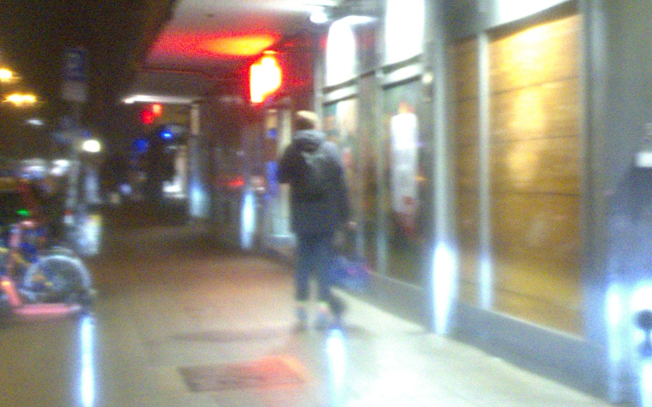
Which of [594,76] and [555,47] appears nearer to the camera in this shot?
[594,76]

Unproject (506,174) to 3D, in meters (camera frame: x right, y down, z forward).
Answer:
(1.38, -0.22, 11.81)

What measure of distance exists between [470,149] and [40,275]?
647 cm

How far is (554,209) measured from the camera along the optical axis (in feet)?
34.5

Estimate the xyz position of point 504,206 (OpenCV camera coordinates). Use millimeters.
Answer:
(1365, 24, 11886)

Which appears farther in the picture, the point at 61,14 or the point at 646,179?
the point at 61,14

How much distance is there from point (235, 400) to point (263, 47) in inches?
568

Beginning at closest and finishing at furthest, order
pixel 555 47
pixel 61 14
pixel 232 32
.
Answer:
pixel 555 47, pixel 61 14, pixel 232 32

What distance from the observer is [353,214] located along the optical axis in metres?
14.2

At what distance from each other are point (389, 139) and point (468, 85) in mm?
3446

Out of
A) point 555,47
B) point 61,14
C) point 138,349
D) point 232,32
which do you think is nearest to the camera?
point 555,47

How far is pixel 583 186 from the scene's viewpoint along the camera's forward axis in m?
9.79

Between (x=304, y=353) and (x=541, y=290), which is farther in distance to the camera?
(x=304, y=353)

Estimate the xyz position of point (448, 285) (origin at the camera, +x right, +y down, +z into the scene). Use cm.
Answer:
(103, 69, 1312)

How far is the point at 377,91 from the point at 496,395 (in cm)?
698

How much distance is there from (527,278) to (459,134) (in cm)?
222

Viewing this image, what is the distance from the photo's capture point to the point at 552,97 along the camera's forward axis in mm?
10642

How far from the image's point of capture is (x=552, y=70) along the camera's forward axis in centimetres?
1052

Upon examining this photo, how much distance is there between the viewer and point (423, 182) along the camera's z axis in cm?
1458

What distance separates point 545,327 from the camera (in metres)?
10.8

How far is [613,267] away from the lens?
926 centimetres

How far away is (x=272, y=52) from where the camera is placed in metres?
25.1

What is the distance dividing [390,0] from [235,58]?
35.3 ft
